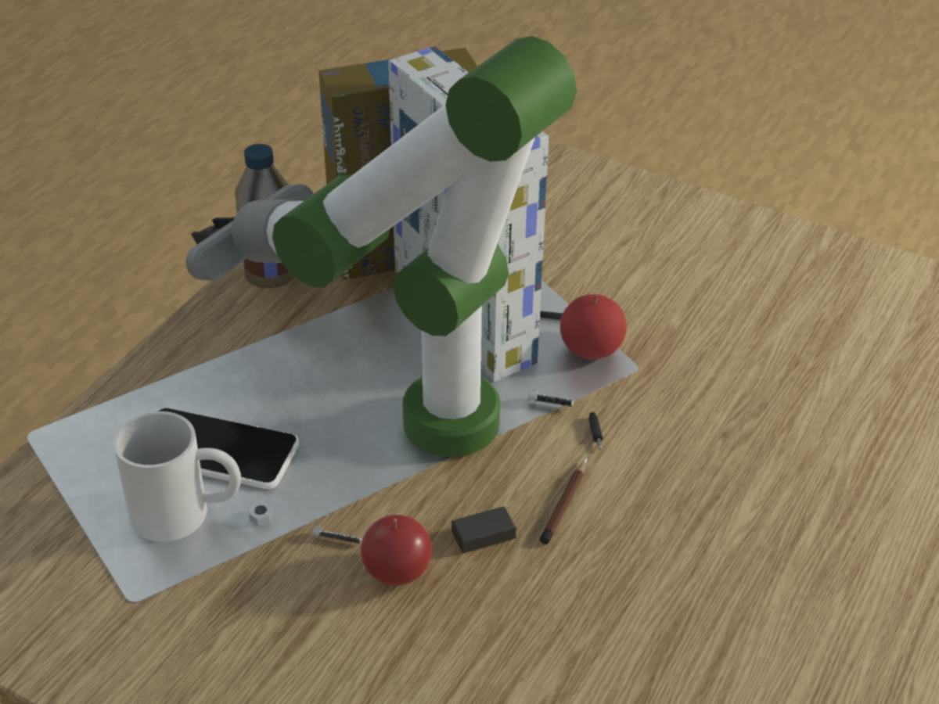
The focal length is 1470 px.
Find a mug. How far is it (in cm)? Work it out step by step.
Location: (170, 485)
Opposite edges: (121, 426), (204, 517)
Span in pixels = √((204 - 121)² + (517 - 426)²) = 123 px
Physical span ≈ 11.4 cm
Distance = focal length · physical span / span in pixels = 1470 · 11.4 / 123 = 136.2 cm
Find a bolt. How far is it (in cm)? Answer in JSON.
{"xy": [547, 399], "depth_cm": 147.1}
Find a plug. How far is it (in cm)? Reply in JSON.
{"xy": [595, 429], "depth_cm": 144.2}
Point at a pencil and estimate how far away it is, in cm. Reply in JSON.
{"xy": [563, 504], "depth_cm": 136.6}
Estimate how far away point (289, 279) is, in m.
1.628
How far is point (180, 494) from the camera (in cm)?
130.8
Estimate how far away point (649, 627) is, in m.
1.270
